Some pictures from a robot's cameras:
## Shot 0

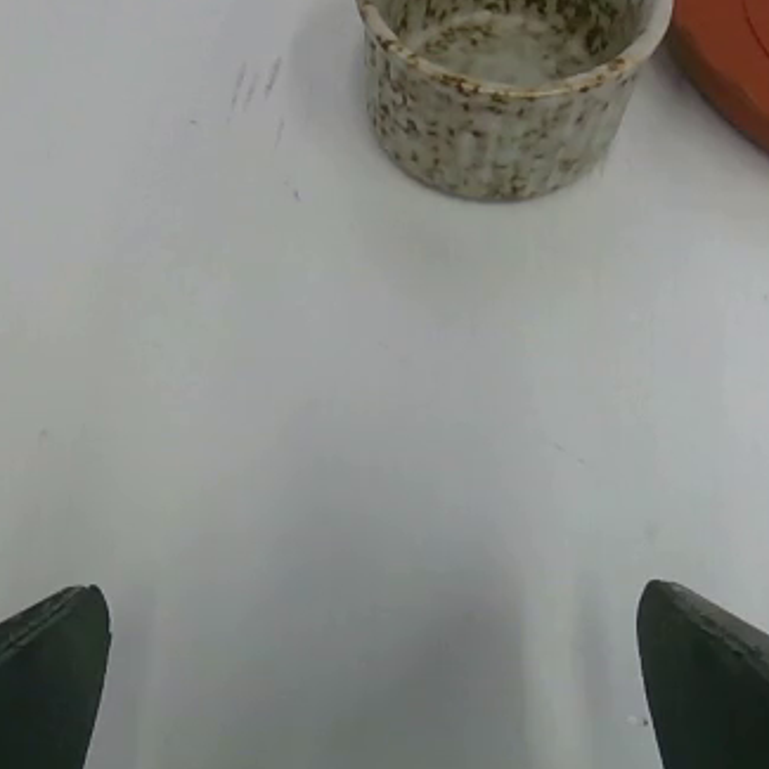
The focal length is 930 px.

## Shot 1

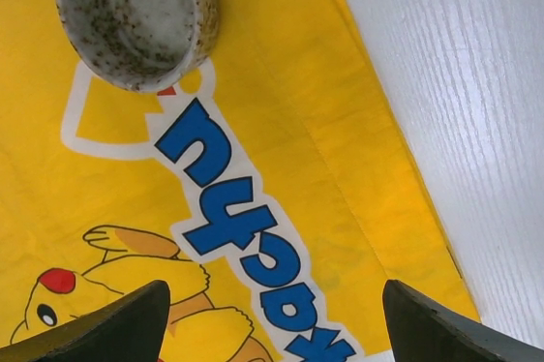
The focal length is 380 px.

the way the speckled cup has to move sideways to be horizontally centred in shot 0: left.
